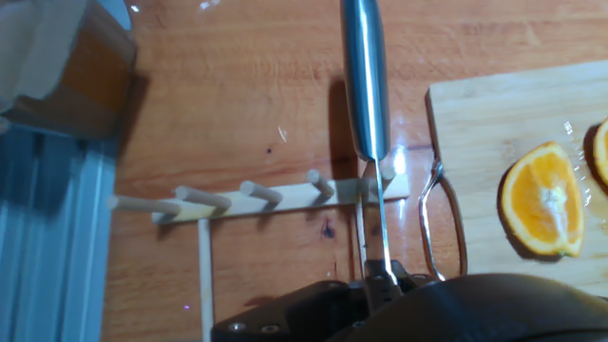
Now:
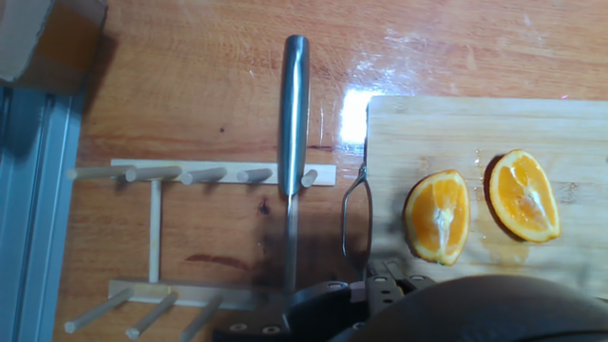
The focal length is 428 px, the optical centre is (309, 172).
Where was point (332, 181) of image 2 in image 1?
[405, 190]
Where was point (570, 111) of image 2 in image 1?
out of view
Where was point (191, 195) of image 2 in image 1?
[243, 228]
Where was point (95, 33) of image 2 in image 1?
[126, 72]
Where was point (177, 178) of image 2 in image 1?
[227, 211]
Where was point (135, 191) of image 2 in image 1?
[180, 233]
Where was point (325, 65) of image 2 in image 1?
hidden
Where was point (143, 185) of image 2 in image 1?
[189, 227]
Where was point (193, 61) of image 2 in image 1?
[230, 85]
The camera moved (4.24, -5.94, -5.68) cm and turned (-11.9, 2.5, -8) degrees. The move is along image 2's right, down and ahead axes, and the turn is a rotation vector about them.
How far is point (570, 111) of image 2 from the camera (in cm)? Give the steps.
Match in image 1: out of view, so can't triangulate
Depth by eye ≈ 38.2 cm
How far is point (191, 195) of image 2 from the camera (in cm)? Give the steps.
Match in image 1: (243, 228)
Lens distortion: small
Corrected for the turn = (243, 228) rotated by (11.9, -2.5, 8) degrees = (223, 128)
Disparity in y = 128 - 195 = -67 px
Pixels from centre = 128 - 172 = -44 px
Depth = (focal length * move down - pixels from centre * move ahead) / disparity = (428 * (-5.94) - (-44) * (-5.68)) / (-67) = (-2542.32 - 249.92) / (-67) = -2792.24 / (-67) = 41.7 cm
